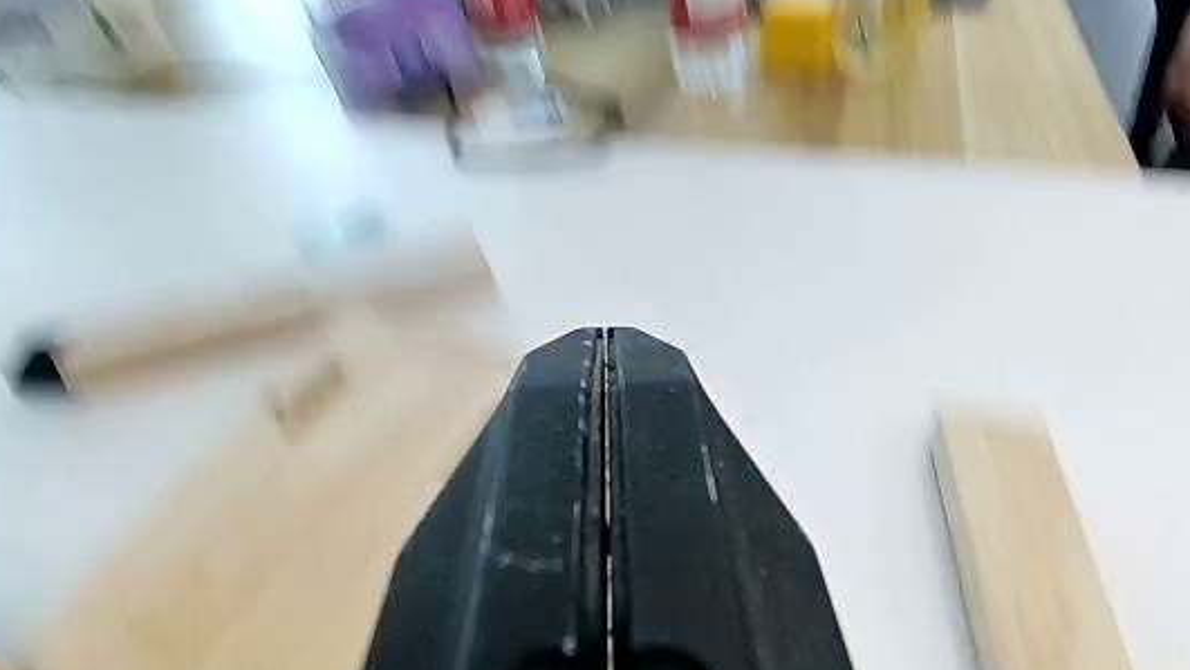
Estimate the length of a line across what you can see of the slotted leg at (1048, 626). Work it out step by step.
Actual size ≈ 3.7 cm
Opposite edges: (973, 643), (1113, 613)
Size in pixels = √((1113 - 973)² + (643 - 613)²) = 143 px
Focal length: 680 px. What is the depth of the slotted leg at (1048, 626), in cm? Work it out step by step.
Distance from the camera = focal length · actual size / size in pixels = 680 · 3.7 / 143 = 17.6 cm
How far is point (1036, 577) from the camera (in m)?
0.19
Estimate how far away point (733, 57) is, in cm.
51.7
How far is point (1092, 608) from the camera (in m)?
0.18
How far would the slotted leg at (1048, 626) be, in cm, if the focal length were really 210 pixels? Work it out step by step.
Distance from the camera = focal length · actual size / size in pixels = 210 · 3.7 / 143 = 5.4 cm
